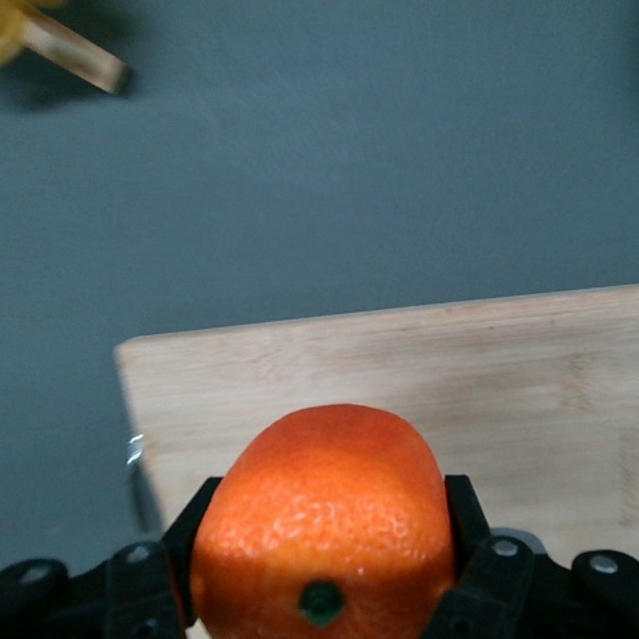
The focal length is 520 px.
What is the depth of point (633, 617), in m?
0.089
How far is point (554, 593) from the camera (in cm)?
10.4
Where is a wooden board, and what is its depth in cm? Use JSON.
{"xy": [537, 396], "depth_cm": 31.0}
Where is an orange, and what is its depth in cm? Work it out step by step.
Position in the image: (324, 539)
Edges: (201, 521), (449, 521)
Size in the image = 449 - 201 = 248 px
Real size: about 5.9 cm
Distance = focal length * real size / size in the image = 520 * 5.9 / 248 = 12.4 cm
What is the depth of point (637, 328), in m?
0.299
